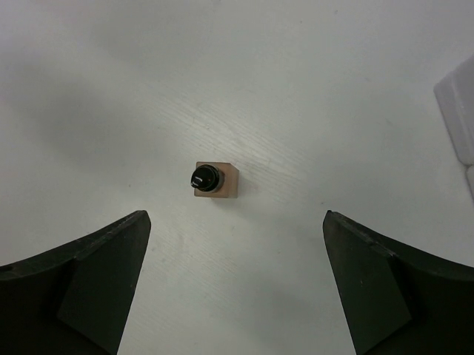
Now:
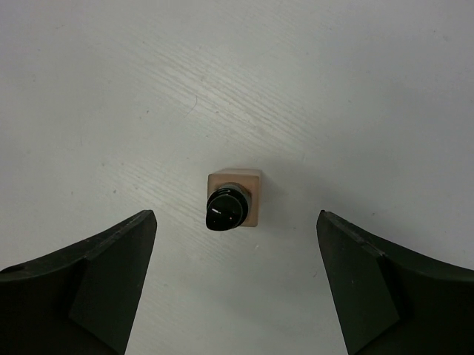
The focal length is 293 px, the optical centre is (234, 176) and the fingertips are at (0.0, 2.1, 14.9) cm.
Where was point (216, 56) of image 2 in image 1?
[209, 90]
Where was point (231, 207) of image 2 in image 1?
[207, 176]
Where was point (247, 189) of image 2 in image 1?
[222, 171]
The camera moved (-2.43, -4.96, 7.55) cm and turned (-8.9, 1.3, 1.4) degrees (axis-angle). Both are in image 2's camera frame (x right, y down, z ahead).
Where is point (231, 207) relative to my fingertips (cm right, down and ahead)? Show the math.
Match in image 1: (207, 176)
Lens distortion: small
Corrected for the turn = (207, 176) rotated by (8.9, -1.3, -1.4) degrees = (199, 131)
Parallax in y = 131 − 207 = -76 px
Pixels from centre = 131 − 176 = -45 px
Depth = (focal length × move down − pixels from centre × move ahead) ÷ parallax = (293 × (-4.96) − (-45) × 7.55) ÷ (-76) = (-1453.28 − (-339.75)) ÷ (-76) = -1113.53 ÷ (-76) = 14.7 cm
Right of the camera = (x − centre x) × depth ÷ focal length = (231 − 234) × 14.7 ÷ 293 = -0.2 cm
Down from the camera = (y − centre y) × depth ÷ focal length = (207 − 176) × 14.7 ÷ 293 = 1.6 cm
From the fingertips = (right, down, depth) − fingertips = (-0.2, 1.6, 14.7) − (0.0, 2.1, 14.9) = (-0.2, -0.5, -0.2) cm
Is that point where the fingertips would close? yes
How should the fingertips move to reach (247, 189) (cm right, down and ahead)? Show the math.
Match in image 1: (222, 171)
Lens distortion: small
Corrected for the turn = (222, 171) rotated by (8.9, -1.3, -1.4) degrees = (214, 125)
Parallax in y = 125 − 189 = -64 px
Pixels from centre = 125 − 176 = -51 px
Depth = (focal length × move down − pixels from centre × move ahead) ÷ parallax = (293 × (-4.96) − (-51) × 7.55) ÷ (-64) = (-1453.28 − (-385.05)) ÷ (-64) = -1068.23 ÷ (-64) = 16.7 cm
Right of the camera = (x − centre x) × depth ÷ focal length = (247 − 234) × 16.7 ÷ 293 = 0.7 cm
Down from the camera = (y − centre y) × depth ÷ focal length = (189 − 176) × 16.7 ÷ 293 = 0.7 cm
From the fingertips = (right, down, depth) − fingertips = (0.7, 0.7, 16.7) − (0.0, 2.1, 14.9) = (0.7, -1.4, 1.8) cm
Is that point where the fingertips would close? no
